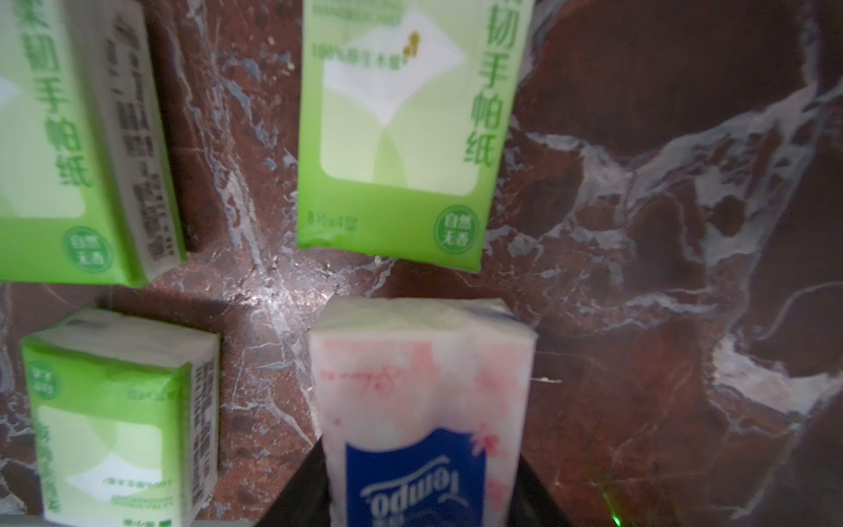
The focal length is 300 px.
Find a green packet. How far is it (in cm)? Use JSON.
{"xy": [411, 73], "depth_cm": 6.9}
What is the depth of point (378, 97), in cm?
7.0
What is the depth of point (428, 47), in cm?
6.8
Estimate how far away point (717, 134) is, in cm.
10.0
